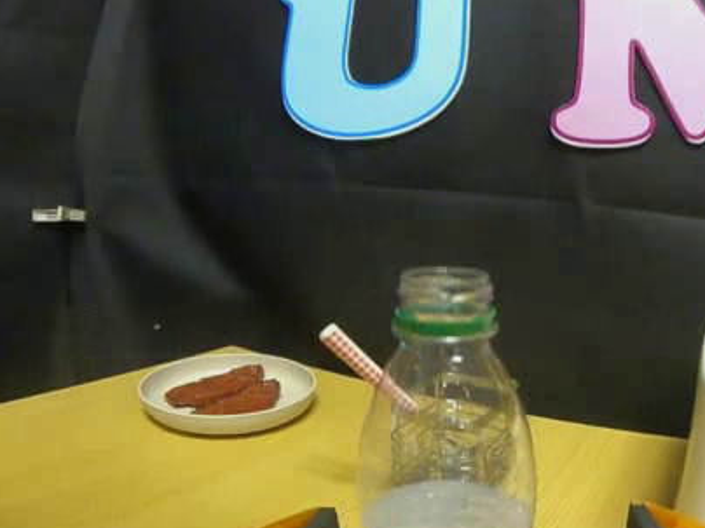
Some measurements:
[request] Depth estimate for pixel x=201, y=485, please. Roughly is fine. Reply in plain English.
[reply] 0.42 m from the camera.
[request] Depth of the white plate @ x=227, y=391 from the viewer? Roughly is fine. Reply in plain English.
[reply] It's roughly 0.60 m from the lens.
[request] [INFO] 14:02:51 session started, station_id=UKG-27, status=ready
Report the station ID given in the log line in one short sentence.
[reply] The station ID is UKG-27.
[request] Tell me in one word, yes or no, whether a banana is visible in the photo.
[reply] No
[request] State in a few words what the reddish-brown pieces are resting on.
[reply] On a white plate.
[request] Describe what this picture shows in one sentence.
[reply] A clear plastic bottle with a green neck ring stands on a yellow table near a red-and-white checked stick and a white plate of reddish-brown pieces, with large pastel letters on a black backdrop behind.
